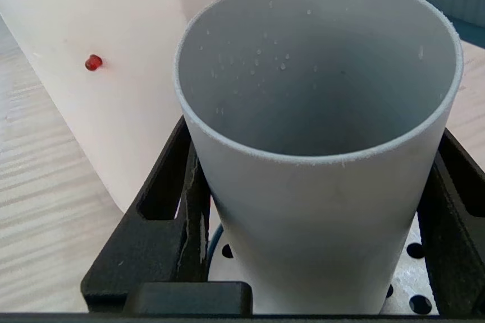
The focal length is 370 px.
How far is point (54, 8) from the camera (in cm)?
14.3
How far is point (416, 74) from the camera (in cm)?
10.1
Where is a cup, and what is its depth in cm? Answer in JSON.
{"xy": [320, 61], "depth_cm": 12.5}
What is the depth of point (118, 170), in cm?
20.4
